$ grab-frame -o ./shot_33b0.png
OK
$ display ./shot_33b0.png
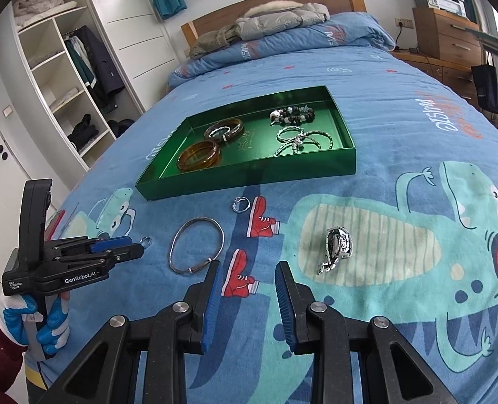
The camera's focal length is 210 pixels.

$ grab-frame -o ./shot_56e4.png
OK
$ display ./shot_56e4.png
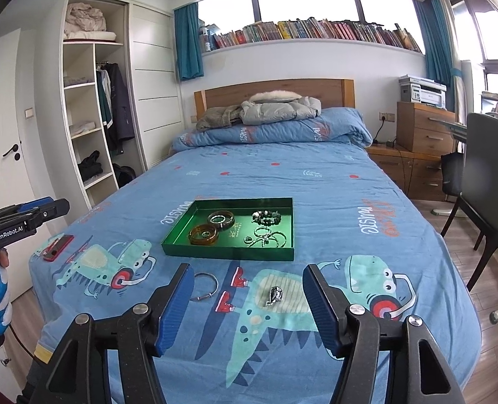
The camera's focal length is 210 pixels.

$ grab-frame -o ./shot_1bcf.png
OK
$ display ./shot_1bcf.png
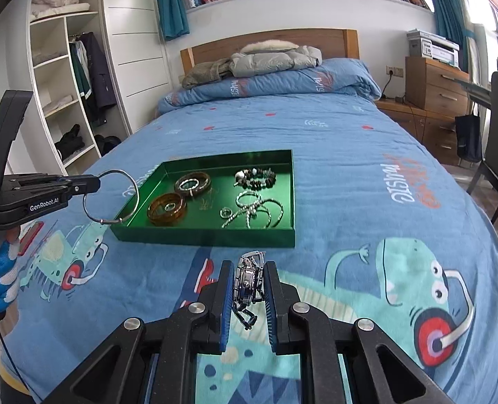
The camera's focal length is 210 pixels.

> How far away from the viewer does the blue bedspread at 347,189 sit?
33.9 cm
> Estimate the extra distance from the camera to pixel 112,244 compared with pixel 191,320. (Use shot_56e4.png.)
22.5 cm
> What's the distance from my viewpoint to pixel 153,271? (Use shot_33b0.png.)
21.7 cm
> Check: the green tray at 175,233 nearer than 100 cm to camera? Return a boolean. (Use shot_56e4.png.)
True
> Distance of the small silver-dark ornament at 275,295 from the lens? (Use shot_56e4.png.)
34.2 cm
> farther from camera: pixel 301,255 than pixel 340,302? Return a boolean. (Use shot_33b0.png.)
True
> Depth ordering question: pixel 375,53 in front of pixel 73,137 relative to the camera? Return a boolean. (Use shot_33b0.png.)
True
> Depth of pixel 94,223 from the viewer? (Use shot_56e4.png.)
70.2 cm
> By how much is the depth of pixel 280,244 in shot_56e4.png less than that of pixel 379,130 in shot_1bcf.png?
11.5 cm
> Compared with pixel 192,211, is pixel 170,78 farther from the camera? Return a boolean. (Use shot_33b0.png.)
True
